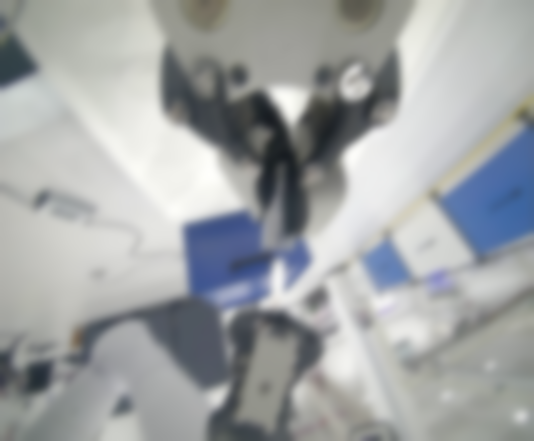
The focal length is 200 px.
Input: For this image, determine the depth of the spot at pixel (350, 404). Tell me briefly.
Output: 16.4 ft or so.
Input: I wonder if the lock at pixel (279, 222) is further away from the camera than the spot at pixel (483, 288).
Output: nope
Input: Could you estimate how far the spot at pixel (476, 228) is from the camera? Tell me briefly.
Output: Estimated at 9.0 ft.
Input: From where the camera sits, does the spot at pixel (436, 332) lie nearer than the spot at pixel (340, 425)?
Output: nope
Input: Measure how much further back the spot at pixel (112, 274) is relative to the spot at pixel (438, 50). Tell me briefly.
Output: by 3.7 ft
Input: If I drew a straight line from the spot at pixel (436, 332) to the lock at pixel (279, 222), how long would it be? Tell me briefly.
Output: About 24.8 ft.
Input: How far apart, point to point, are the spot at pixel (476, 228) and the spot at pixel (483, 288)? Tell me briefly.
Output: ~8.9 ft
